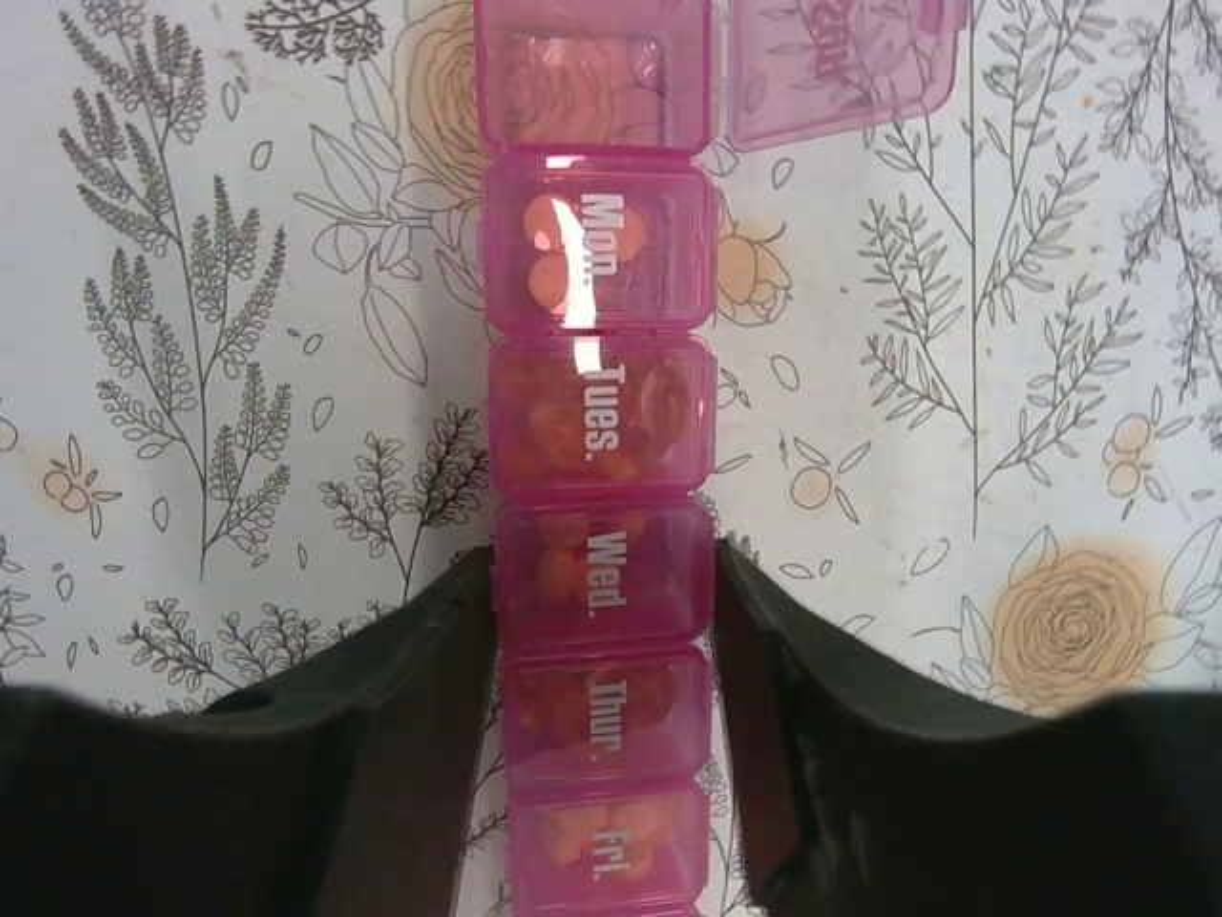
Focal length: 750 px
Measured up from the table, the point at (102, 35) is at 0.0 centimetres.
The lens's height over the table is 15.0 centimetres.
